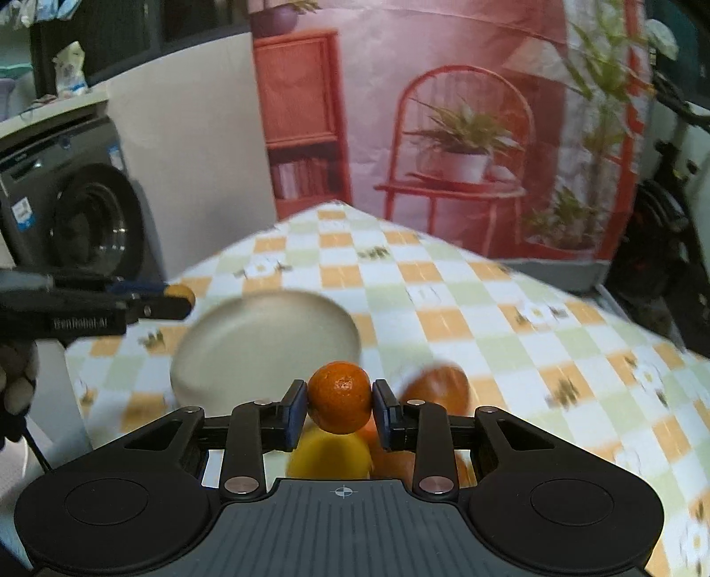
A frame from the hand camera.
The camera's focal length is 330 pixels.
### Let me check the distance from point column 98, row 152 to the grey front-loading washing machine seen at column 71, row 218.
252 mm.

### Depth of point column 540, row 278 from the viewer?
1036 mm.

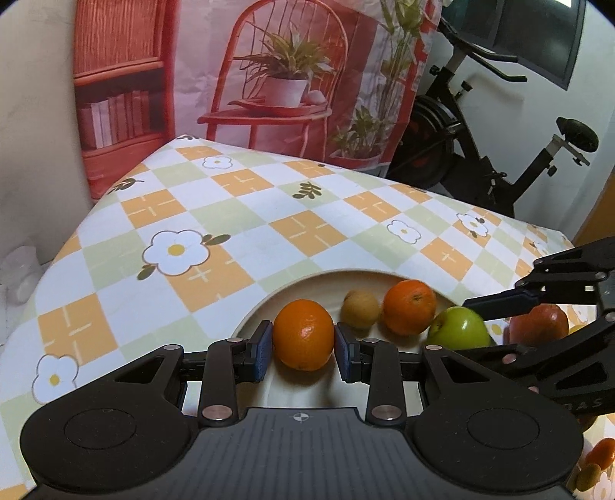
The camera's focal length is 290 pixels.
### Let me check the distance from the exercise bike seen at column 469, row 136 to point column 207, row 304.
1318 mm.

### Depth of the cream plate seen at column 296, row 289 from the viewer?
185 mm.

